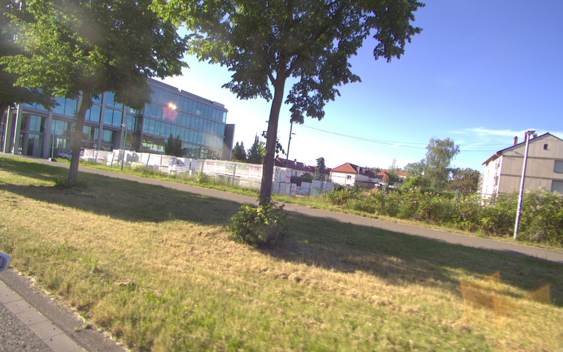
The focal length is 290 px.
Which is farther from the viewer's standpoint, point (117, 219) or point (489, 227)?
point (489, 227)

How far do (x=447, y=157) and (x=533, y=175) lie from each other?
38.0 ft

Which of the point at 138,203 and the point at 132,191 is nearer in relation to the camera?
the point at 138,203

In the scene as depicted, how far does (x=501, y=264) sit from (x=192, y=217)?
29.2ft

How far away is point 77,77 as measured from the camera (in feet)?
37.5

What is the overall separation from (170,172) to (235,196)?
9.26 m

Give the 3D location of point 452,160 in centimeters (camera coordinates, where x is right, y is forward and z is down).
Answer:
(2888, 4939, -394)

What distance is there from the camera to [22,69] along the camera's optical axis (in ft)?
31.6

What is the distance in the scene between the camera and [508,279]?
20.3ft

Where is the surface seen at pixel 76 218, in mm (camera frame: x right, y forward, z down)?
(-5059, 7105, 811)

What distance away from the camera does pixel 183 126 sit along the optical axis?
228ft

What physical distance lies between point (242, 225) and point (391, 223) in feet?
31.8

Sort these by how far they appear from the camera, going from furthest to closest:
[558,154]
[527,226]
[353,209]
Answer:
[558,154]
[353,209]
[527,226]

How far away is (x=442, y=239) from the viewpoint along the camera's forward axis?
1089cm

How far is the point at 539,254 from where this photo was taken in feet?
33.1

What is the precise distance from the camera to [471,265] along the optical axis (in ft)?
23.0

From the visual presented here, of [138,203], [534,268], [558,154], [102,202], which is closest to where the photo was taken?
[534,268]

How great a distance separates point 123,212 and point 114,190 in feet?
18.4

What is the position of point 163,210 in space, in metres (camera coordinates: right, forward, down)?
(-4.27, 10.31, 0.91)

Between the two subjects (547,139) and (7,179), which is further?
(547,139)

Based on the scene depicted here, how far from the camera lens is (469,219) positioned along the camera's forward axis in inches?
526

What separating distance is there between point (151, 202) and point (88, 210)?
3.38 metres

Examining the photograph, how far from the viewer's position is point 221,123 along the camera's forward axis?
3088 inches
